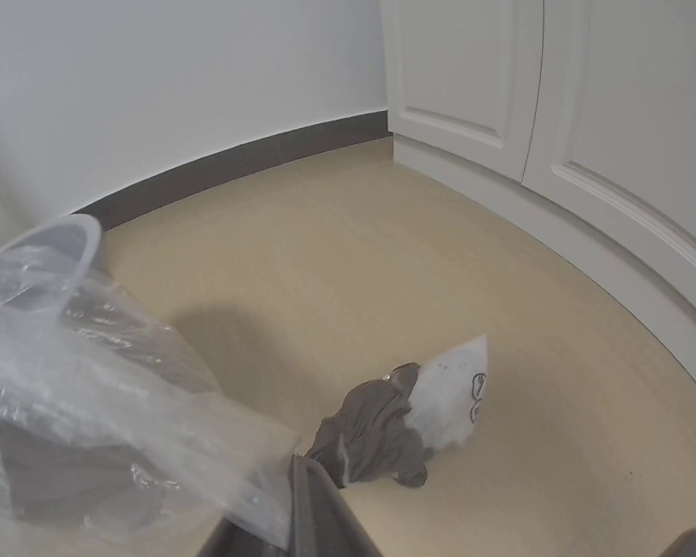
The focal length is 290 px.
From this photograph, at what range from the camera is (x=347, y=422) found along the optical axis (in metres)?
0.188

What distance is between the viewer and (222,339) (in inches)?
14.18

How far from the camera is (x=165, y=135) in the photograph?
633 millimetres

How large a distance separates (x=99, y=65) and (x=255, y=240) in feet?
1.952

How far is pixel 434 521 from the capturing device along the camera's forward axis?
204 mm

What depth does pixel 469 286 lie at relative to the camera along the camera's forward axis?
0.428m

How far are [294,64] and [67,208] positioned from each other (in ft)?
2.452

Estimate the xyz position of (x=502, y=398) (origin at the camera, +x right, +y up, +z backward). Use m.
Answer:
(0.174, -0.125, -0.294)

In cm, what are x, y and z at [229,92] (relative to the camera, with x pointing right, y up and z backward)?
(-28.9, 50.3, -66.5)

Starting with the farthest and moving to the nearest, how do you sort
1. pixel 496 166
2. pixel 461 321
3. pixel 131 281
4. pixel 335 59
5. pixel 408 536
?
1. pixel 335 59
2. pixel 496 166
3. pixel 131 281
4. pixel 461 321
5. pixel 408 536

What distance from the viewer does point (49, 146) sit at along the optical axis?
46.1 centimetres

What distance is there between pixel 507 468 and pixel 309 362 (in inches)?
9.46

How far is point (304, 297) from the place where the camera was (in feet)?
1.367

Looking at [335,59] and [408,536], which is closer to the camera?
[408,536]

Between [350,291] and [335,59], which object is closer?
[350,291]

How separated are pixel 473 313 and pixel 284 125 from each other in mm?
730

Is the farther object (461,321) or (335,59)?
(335,59)

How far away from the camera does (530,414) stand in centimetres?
27.8

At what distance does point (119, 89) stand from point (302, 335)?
0.738 metres

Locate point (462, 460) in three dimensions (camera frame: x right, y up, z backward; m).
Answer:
(0.117, -0.168, -0.247)

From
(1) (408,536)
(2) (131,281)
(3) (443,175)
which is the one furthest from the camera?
(3) (443,175)

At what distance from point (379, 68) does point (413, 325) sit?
0.857 meters

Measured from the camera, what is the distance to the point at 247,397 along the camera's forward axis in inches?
11.67
